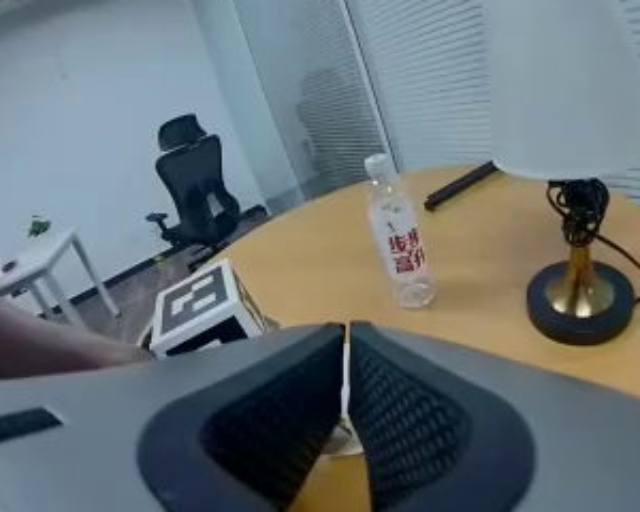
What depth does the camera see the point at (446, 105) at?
Close to 84.5 centimetres.
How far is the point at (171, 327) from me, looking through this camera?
That's 20.8 centimetres.
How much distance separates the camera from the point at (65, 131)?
243.7 centimetres from the camera.
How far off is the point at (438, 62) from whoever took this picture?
Estimated at 77.4 centimetres.
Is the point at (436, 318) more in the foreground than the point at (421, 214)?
Yes
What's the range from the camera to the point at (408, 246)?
It's 42.0 centimetres away.
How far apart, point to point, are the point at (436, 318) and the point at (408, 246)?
Estimated: 11.2 centimetres.
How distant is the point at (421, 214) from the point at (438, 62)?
Around 47.4 centimetres, point to point.
